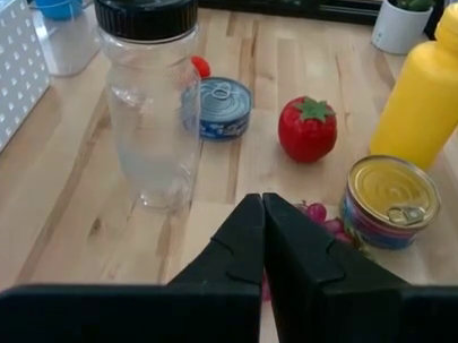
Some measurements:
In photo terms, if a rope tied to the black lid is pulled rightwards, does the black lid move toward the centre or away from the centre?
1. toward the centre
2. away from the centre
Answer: 1
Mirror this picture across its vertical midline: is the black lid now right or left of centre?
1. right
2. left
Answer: 1
